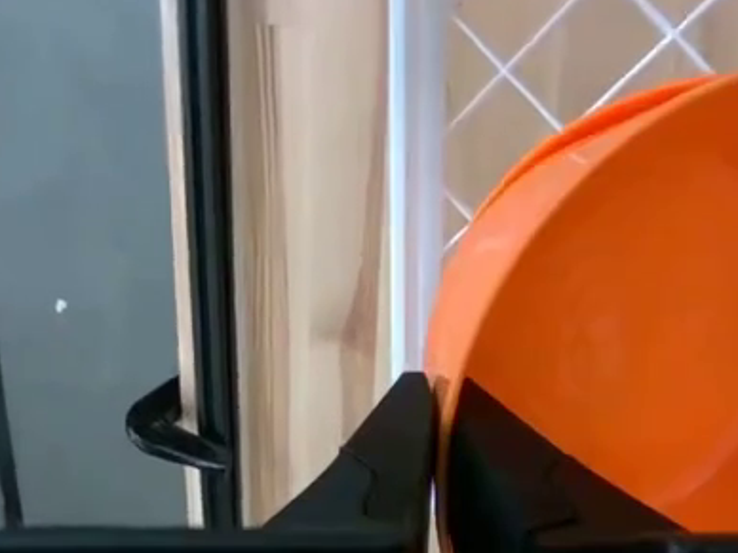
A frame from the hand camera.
distance camera to pixel (607, 449) (metres) ... 0.14
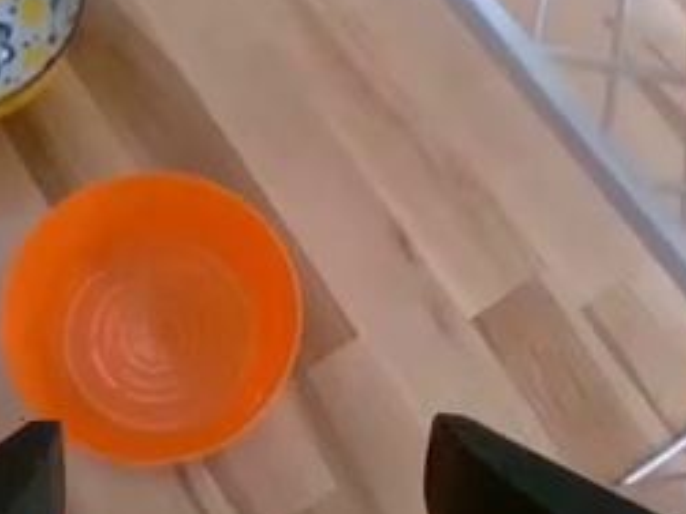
distance camera to pixel (179, 425) (metres) ... 0.38
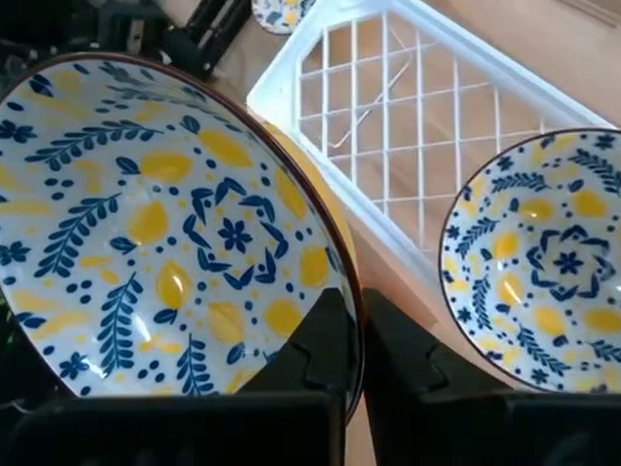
distance camera to pixel (113, 254) (metres) ... 0.16
